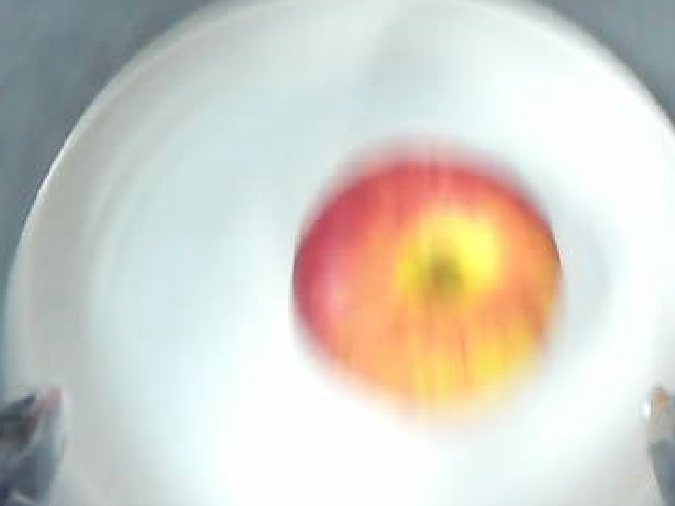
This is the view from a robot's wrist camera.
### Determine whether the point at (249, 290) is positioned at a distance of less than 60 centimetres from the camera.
yes

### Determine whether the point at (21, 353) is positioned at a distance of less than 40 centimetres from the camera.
yes

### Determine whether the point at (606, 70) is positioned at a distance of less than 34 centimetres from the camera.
yes

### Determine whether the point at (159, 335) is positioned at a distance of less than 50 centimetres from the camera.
yes

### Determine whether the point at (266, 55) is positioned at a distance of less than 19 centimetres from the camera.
no

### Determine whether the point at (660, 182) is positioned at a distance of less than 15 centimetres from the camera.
no

